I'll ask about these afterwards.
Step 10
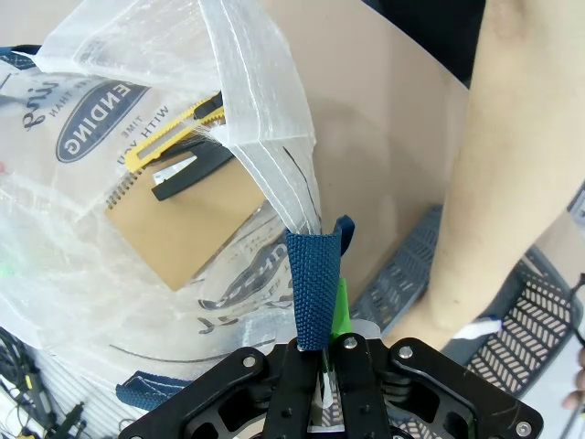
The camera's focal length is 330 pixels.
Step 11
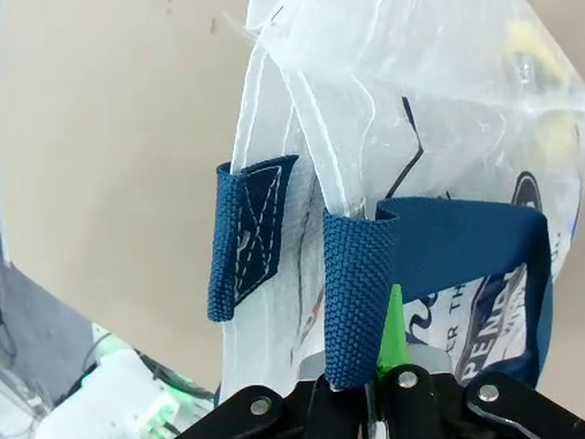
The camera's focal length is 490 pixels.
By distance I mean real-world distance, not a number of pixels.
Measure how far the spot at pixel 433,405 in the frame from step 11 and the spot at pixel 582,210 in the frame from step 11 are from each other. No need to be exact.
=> 28cm
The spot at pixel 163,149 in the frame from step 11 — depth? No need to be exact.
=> 45cm
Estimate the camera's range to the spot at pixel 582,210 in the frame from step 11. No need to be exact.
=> 31cm
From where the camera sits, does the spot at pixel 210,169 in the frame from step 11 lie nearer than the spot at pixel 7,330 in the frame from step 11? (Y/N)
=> Y
